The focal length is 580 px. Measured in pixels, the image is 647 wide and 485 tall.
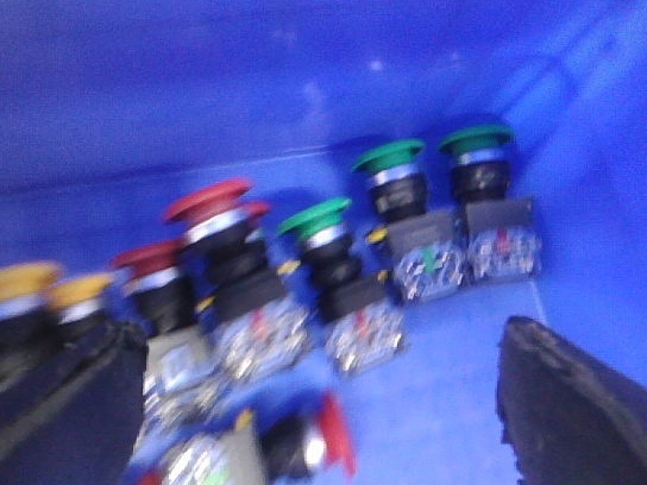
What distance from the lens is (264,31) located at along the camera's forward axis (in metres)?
0.190

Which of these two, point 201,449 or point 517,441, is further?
point 201,449

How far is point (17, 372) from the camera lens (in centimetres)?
21.3

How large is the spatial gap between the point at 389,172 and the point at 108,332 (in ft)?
0.656

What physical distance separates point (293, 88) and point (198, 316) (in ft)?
0.345

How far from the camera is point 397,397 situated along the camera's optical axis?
28.8 cm

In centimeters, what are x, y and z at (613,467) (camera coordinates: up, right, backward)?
(-2.8, 3.6, -7.4)

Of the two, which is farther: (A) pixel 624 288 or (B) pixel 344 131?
(B) pixel 344 131

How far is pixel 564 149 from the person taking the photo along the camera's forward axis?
268mm

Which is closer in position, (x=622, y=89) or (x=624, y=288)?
(x=622, y=89)

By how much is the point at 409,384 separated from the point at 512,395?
0.635ft

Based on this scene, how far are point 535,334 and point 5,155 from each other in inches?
8.51

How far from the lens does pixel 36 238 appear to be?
0.273m

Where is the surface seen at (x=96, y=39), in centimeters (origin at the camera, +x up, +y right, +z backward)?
(6.1, -6.9, -17.5)

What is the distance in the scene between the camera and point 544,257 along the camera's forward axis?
30.0 cm

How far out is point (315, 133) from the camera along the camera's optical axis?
27.9 centimetres

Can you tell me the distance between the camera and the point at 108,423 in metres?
0.094

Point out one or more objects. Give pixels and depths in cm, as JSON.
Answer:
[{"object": "red buttons", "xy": [211, 202], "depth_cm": 22.9}]
